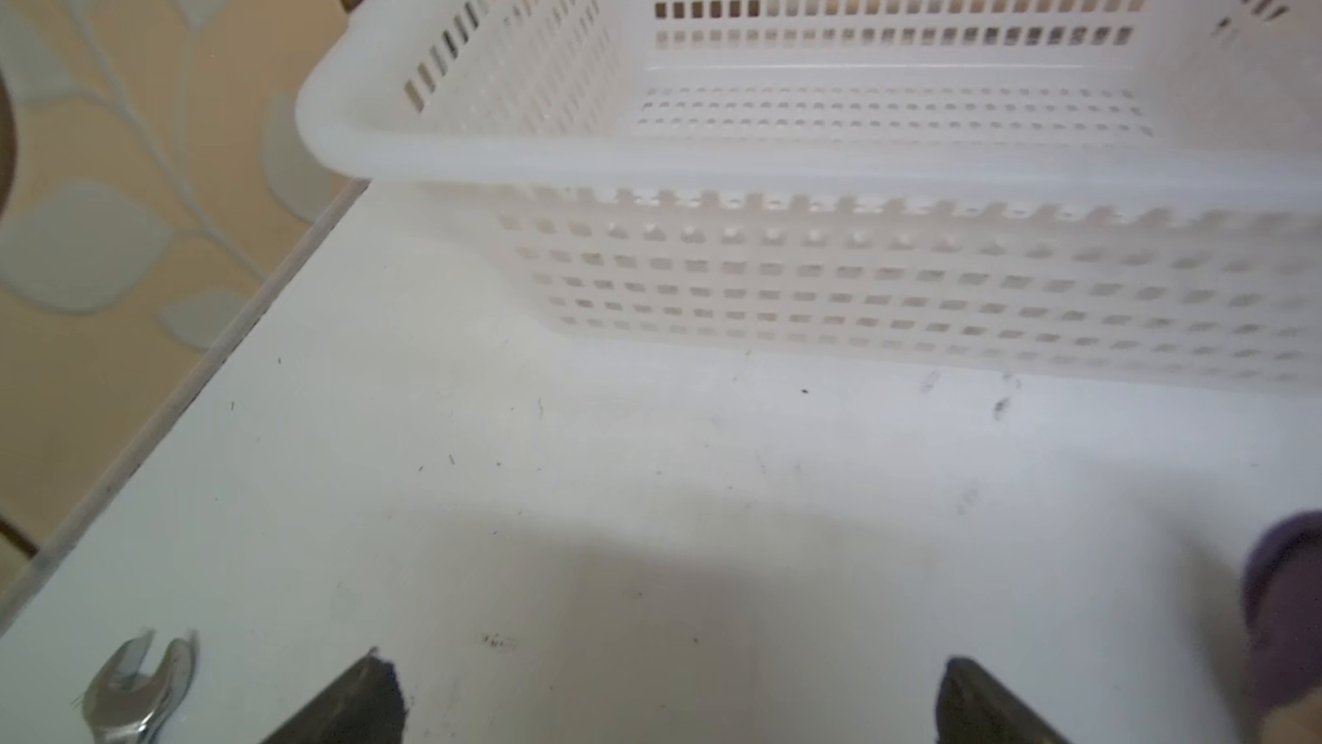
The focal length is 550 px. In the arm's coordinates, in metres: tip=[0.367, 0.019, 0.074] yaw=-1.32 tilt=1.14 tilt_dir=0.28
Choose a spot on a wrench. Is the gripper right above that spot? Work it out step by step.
Wrench: at (124, 728)
Going straight down, the gripper lands at: (679, 739)
Gap right in the image: about -0.163 m
Gap up in the image: about 0.004 m
Image right, in the arm's axes = (cos(yaw), sin(yaw)) = (cos(-1.32), sin(-1.32)) = (0.248, -0.969)
Image up, in the arm's axes = (-sin(yaw), cos(yaw)) = (0.969, 0.248)
Move = gap right * image right + gap up * image up = -0.163 * (0.248, -0.969) + 0.004 * (0.969, 0.248) = (-0.037, 0.159) m
Target = tip + move = (0.367, 0.019) + (-0.037, 0.159) = (0.330, 0.178) m
Distance to move = sqrt((-0.037)^2 + 0.159^2) = 0.163 m
Lined up (within 0.02 m)? 0.163 >= 0.02, so no
